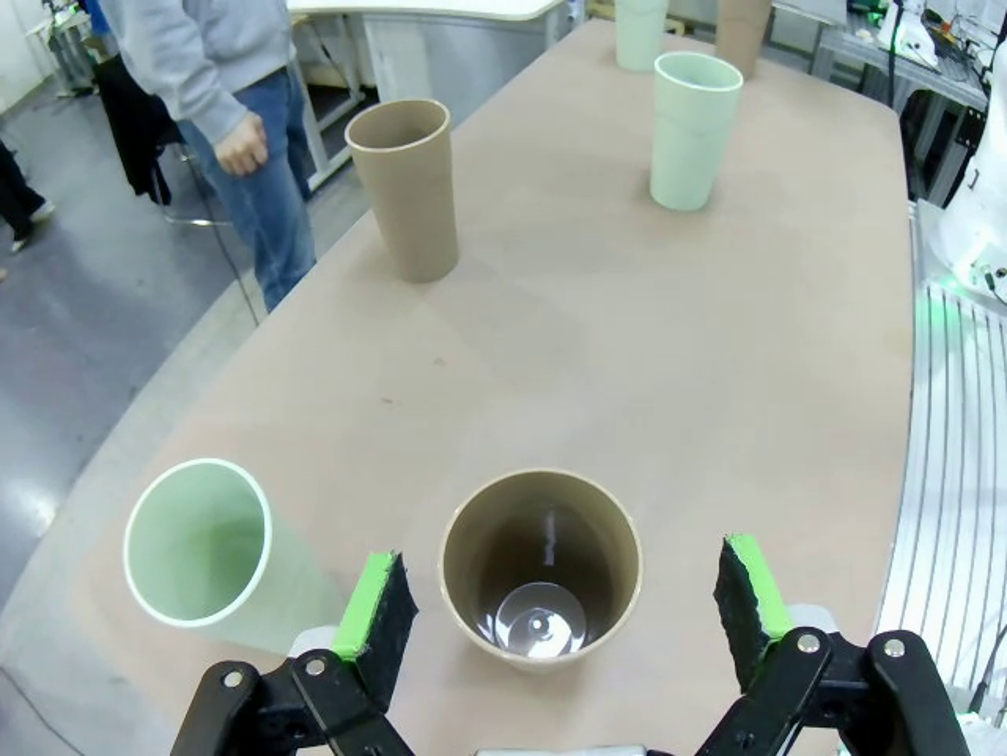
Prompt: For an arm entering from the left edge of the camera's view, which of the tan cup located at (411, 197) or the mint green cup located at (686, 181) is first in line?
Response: The tan cup

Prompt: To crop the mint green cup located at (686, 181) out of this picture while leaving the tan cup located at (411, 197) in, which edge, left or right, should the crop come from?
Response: Right

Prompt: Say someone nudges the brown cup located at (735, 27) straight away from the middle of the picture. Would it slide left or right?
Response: Right

